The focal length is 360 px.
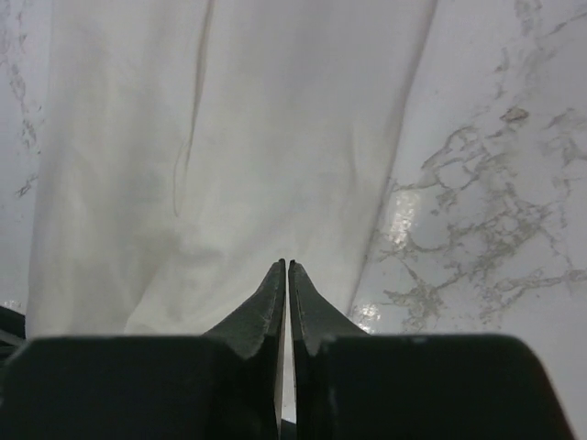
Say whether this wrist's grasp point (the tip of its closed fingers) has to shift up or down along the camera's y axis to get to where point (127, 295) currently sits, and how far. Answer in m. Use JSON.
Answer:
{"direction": "down", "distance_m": 0.032}

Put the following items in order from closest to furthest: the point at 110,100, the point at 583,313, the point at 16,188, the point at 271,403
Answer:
the point at 271,403
the point at 583,313
the point at 110,100
the point at 16,188

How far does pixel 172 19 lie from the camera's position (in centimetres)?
21.1

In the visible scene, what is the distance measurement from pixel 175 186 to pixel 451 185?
167 mm

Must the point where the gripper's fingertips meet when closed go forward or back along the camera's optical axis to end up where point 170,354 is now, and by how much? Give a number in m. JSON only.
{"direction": "back", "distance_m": 0.116}

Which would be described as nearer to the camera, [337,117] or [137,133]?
[337,117]

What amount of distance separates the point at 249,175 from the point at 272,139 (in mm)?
26

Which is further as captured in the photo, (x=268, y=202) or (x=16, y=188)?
(x=16, y=188)

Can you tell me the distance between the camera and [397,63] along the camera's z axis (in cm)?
19.3

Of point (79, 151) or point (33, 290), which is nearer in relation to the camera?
point (79, 151)

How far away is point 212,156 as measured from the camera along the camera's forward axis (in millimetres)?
223

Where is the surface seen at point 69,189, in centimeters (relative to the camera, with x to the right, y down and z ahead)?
(-15.5, -2.2, 24.8)

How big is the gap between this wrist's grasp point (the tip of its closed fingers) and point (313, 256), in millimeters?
75

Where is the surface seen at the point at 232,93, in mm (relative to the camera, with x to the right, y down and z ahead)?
(-35, -76, 213)

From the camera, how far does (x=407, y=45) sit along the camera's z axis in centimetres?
19.1

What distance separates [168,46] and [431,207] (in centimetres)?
18.3

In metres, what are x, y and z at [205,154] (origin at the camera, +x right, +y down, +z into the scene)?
(-0.053, -0.041, 0.223)

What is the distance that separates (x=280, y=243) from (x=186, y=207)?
2.58 inches

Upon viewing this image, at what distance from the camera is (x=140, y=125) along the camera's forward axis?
228 mm

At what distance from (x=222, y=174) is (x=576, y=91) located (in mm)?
196

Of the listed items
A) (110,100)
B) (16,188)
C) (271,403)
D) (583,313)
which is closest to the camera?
(271,403)

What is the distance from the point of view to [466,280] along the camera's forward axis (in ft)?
0.679

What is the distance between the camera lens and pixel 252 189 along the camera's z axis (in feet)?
0.727

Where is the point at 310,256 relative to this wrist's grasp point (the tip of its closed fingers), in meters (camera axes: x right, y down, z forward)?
(0.013, 0.001, 0.074)

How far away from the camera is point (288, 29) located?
200 millimetres

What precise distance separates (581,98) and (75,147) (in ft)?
0.983

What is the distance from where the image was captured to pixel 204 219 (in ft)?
0.760
